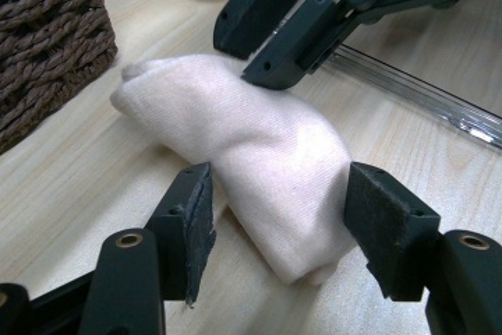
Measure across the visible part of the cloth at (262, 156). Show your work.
True size ≈ 7.7 cm
Edge pixels: (168, 59), (350, 248)
Apparent size = √((350 - 168)² + (248 - 59)²) = 262 px
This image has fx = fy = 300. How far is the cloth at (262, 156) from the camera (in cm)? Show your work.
Distance from the camera = focal length × true size / apparent size = 300 × 7.7 / 262 = 8.8 cm
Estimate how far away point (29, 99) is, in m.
0.118
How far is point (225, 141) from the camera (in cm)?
9.1
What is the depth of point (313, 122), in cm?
9.9
